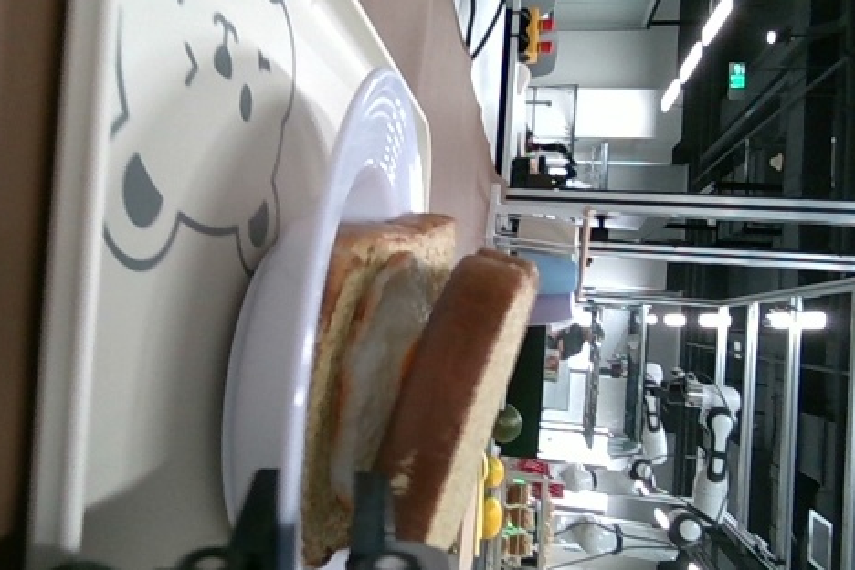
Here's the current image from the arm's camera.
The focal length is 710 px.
Operator: TCP to the plate at pixel column 373, row 174, side/vertical/depth components? Measure in centimetres. Just the number. Positive means right and up and forward.
Robot: [1.3, 8.7, 7.1]
Operator: how much up/down does the arm need to go, in the gripper's own frame, to face the bread at pixel column 426, row 234 straight on
Measure in centimetres. Just the number. Positive means up.
Robot: 6.7
Operator: From the tips of the fingers, how far forward along the approach axis is the bread at pixel column 426, row 234? Measure in centimetres. Just the number.
Robot: 7.5
